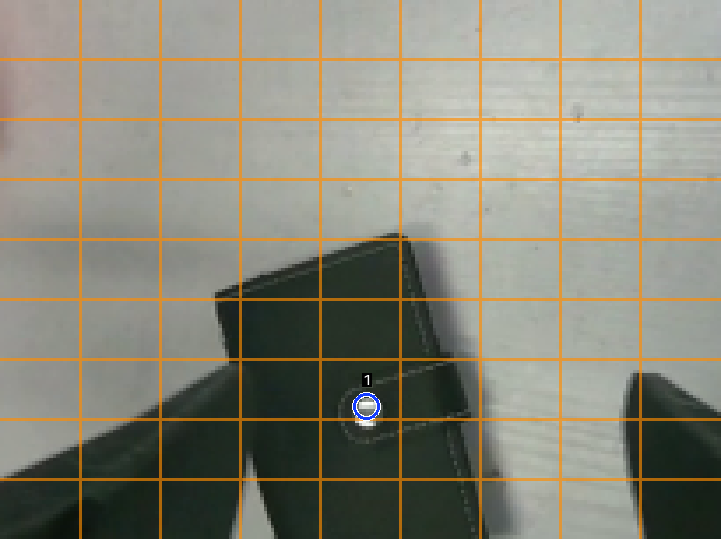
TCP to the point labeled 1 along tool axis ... 50 millimeters.
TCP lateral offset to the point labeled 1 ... Left: 24 millimeters.
